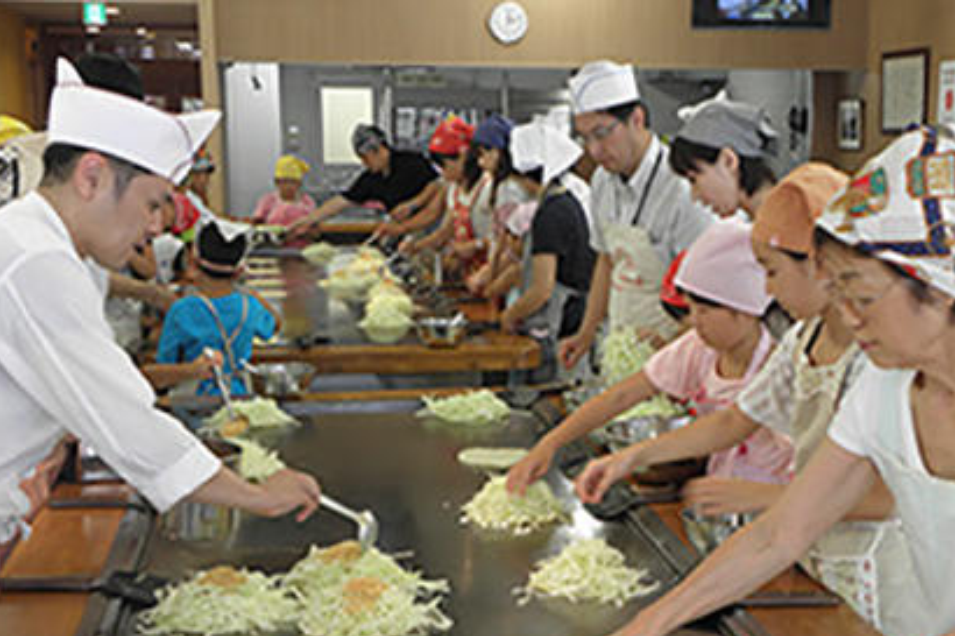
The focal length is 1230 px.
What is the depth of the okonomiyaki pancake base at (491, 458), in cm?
297.9
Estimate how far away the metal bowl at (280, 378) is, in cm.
364.3
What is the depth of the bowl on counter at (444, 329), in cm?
455.3
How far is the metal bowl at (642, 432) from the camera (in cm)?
293.8
